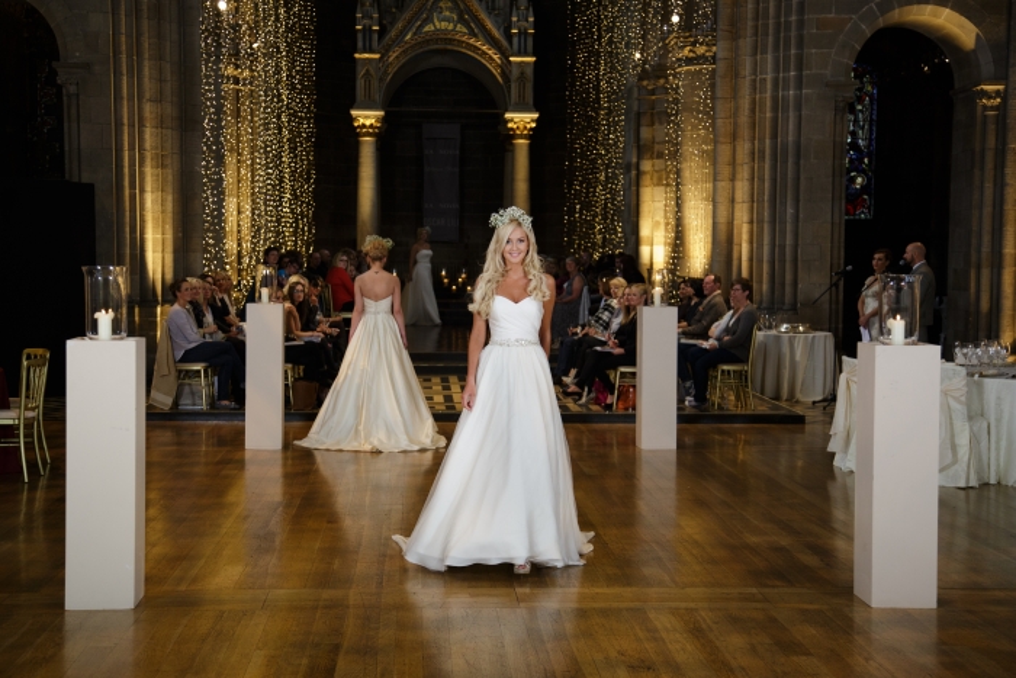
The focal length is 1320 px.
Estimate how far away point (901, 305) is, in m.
5.62
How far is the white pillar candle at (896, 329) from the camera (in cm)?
557.0
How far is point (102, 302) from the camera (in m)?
5.58
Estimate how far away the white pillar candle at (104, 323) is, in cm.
547.7
